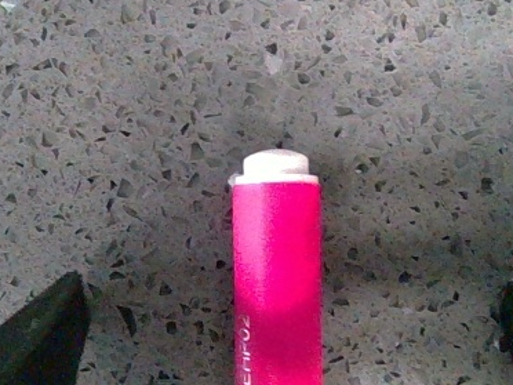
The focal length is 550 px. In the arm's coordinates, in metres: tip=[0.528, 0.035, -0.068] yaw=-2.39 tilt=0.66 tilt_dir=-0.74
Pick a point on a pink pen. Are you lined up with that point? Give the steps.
Pink pen: at (276, 198)
Where the gripper would land if lowered vertically: (282, 294)
Gap right in the image ≈ -0.001 m
Gap up in the image ≈ 0.016 m
Image right, in the arm's axes = (cos(yaw), sin(yaw)) = (cos(-2.39), sin(-2.39)) = (-0.731, -0.683)
Image up, in the arm's axes = (-sin(yaw), cos(yaw)) = (0.683, -0.731)
Move = gap right × image right + gap up × image up = -0.001 × (-0.731, -0.683) + 0.016 × (0.683, -0.731) = (0.012, -0.011) m
Goal = tip + move = (0.528, 0.035) + (0.012, -0.011) = (0.540, 0.024) m
Length of the move = √(0.012² + (-0.011)²) = 0.016 m
Lined up (within 0.02 m)? 0.016 < 0.02, so yes
